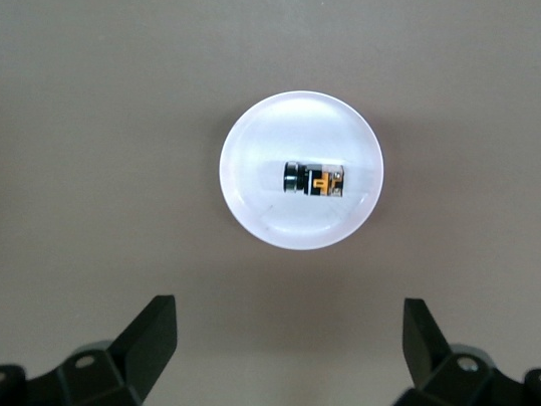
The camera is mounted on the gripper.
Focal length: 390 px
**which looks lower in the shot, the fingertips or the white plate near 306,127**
The fingertips.

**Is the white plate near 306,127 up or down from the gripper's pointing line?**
Up.

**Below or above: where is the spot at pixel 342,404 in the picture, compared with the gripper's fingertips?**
Below.

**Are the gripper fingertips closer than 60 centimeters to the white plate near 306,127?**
Yes.

